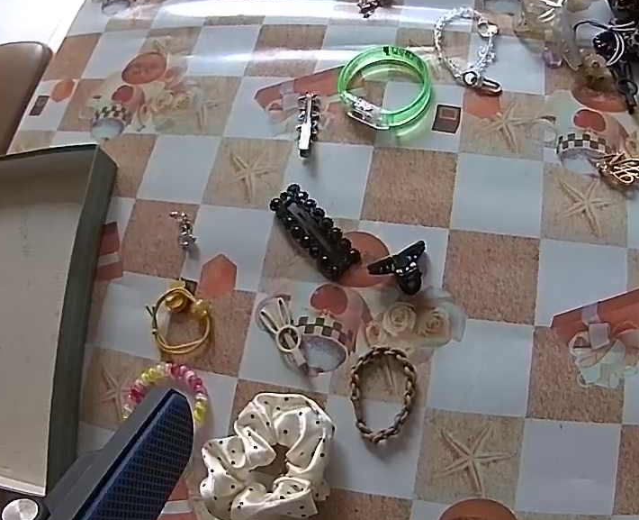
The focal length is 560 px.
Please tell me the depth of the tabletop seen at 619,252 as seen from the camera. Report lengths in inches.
14.0 inches
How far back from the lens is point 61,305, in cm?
44.0 centimetres
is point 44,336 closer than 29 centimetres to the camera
no
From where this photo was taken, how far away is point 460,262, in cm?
38.1 centimetres
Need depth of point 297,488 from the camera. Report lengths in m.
0.324 metres
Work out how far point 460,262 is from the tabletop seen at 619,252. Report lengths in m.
0.118 metres
